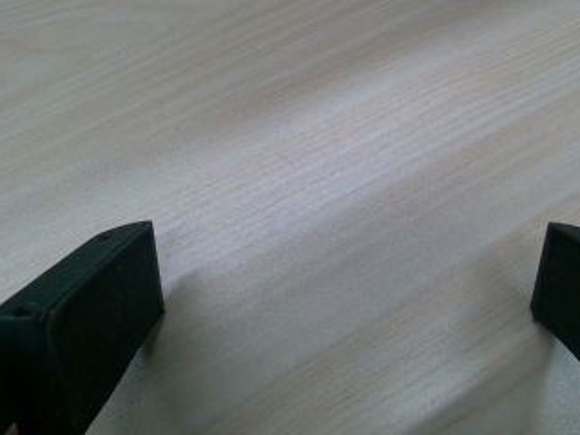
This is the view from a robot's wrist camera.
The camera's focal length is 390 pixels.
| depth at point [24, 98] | 13 centimetres |
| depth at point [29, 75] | 14 centimetres |
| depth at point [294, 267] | 10 centimetres |
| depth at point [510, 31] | 14 centimetres |
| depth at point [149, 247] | 8 centimetres |
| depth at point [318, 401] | 9 centimetres |
